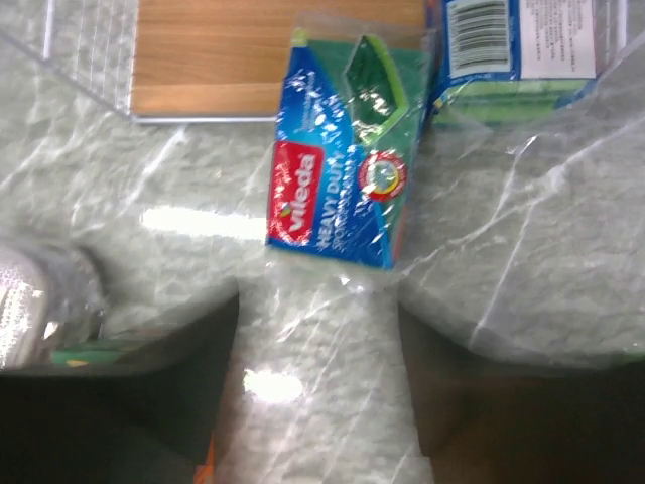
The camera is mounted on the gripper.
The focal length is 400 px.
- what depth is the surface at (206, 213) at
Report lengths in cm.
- 28.6 cm
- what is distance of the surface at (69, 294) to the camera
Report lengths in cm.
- 25.1 cm
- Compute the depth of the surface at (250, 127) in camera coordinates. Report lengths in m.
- 0.287 m
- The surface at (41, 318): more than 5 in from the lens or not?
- Yes
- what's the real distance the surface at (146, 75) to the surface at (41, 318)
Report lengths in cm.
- 17.7 cm
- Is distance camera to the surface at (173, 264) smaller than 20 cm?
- No
